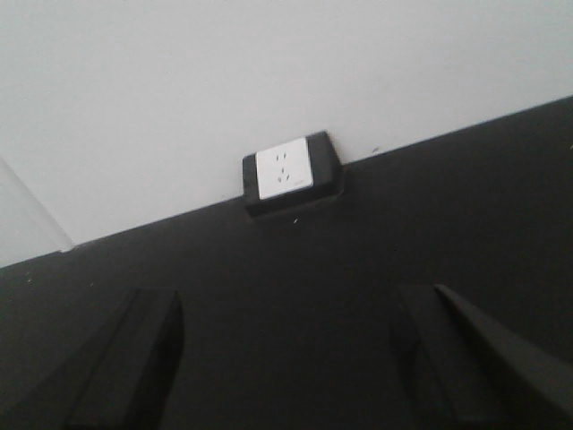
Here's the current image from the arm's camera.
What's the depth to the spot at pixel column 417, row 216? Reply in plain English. The depth is 51 cm.
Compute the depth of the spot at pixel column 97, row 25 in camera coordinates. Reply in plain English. It's 63 cm away.
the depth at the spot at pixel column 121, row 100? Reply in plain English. 69 cm.
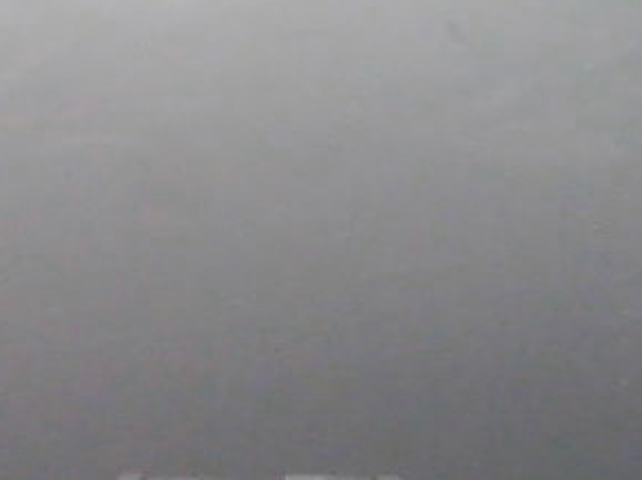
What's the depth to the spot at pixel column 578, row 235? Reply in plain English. The depth is 39 cm.
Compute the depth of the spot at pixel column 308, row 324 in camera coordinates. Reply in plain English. It's 36 cm away.
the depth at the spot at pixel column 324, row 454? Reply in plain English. 30 cm.
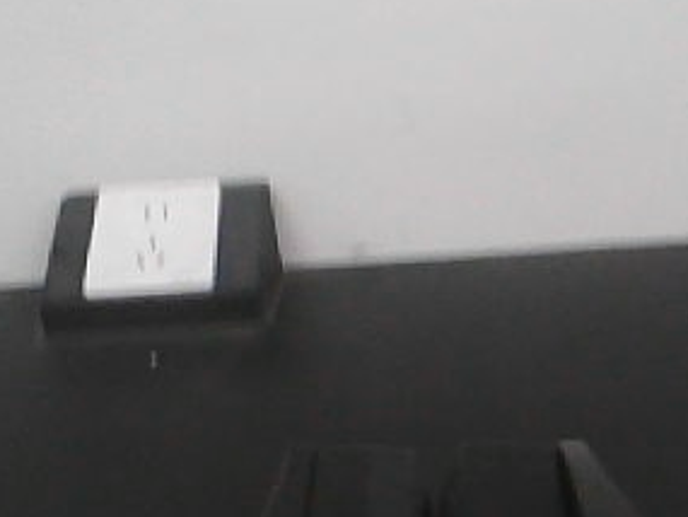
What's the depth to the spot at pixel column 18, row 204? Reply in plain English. The depth is 87 cm.
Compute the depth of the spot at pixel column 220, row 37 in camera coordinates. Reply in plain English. It's 81 cm away.
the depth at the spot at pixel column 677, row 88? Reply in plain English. 80 cm.
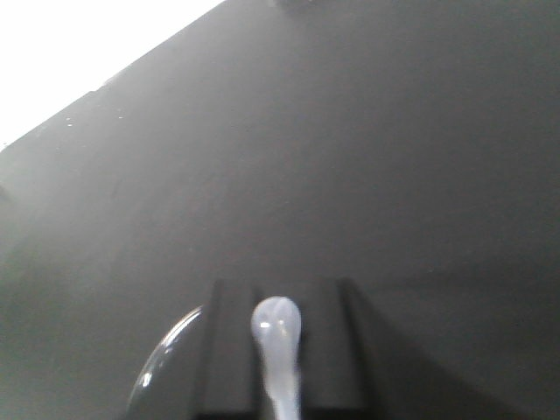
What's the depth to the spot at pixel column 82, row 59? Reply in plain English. The depth is 79 cm.
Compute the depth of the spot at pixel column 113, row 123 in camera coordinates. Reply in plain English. It's 67 cm away.
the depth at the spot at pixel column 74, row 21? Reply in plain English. 74 cm.
